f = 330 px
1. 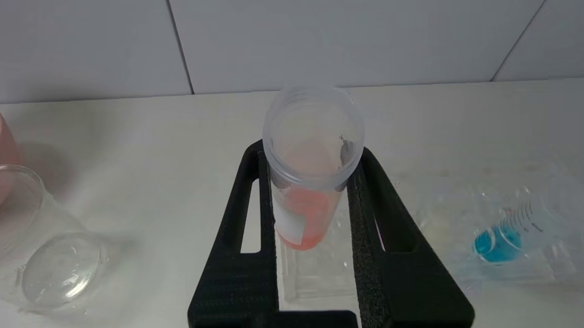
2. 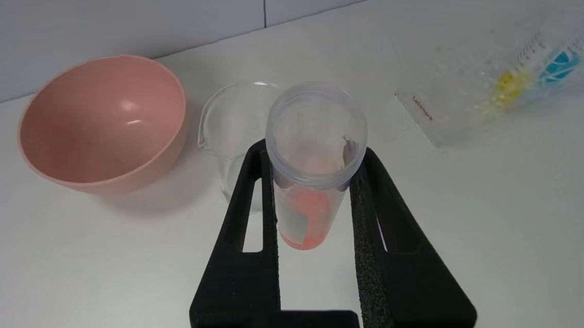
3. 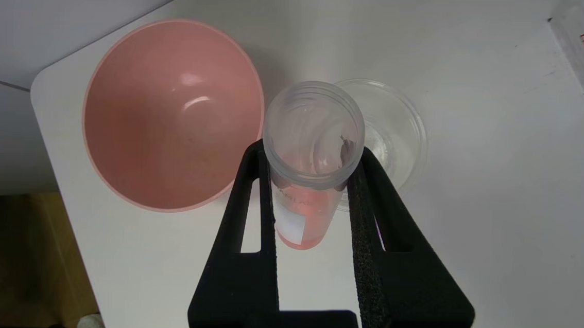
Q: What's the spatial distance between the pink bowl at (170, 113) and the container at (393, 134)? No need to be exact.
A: 210 mm
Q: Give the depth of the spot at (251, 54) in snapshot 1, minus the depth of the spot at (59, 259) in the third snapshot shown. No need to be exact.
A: -783 mm
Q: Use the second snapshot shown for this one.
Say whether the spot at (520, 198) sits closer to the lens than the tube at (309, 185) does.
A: no
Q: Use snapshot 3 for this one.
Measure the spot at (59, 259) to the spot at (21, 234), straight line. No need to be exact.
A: 190 mm
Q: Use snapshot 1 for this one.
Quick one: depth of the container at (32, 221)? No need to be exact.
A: 315 mm
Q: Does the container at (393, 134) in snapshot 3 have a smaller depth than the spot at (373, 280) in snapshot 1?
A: no
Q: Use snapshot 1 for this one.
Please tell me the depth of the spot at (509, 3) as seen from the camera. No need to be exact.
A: 365 mm
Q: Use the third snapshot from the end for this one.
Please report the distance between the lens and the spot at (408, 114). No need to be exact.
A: 418 mm
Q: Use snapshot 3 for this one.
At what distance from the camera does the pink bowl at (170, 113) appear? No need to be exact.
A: 317 mm
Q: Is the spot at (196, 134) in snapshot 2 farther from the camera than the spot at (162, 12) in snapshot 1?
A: yes
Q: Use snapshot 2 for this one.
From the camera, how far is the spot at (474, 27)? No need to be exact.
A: 484 mm
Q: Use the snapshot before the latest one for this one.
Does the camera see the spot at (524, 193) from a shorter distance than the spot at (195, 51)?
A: yes
